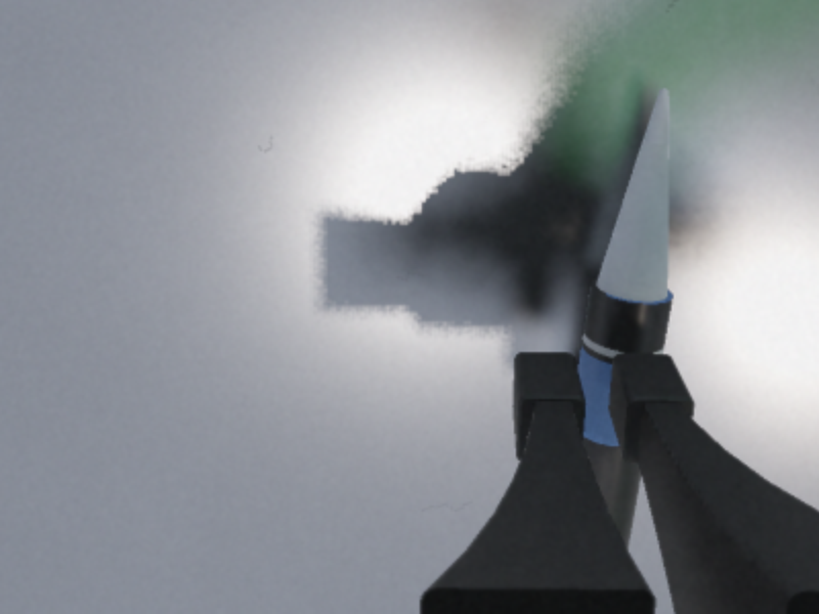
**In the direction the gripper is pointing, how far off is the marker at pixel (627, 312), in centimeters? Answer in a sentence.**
The fingertips would draw even with the marker at pixel (627, 312) after a forward move of 0.7 cm.

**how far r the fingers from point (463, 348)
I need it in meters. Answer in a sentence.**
Point (463, 348) sits 0.032 m from the gripper's fingertips.

